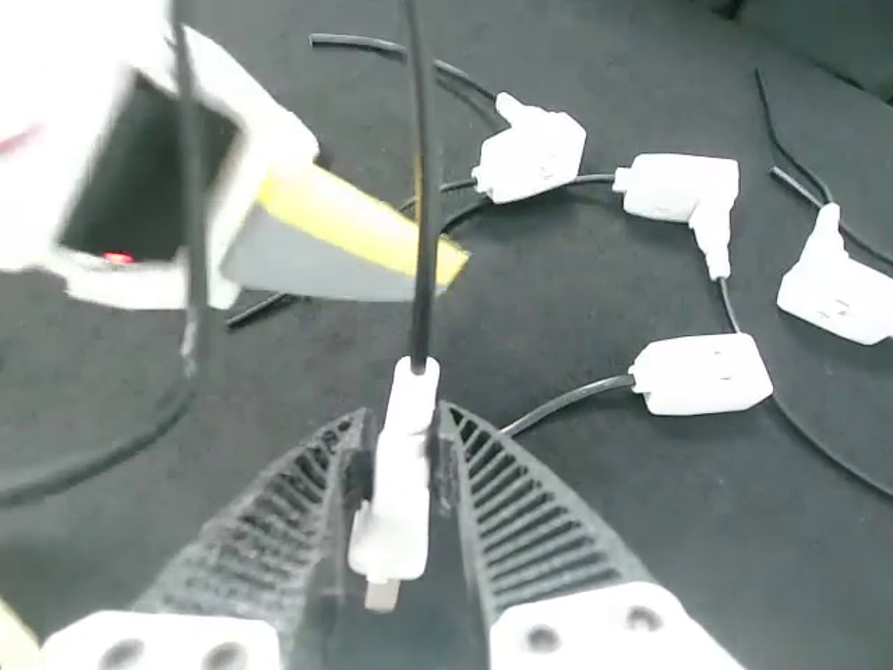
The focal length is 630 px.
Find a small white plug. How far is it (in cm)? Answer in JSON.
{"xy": [705, 373], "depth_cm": 26.2}
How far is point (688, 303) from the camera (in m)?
0.300
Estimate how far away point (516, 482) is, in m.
0.104
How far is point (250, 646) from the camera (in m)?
0.072
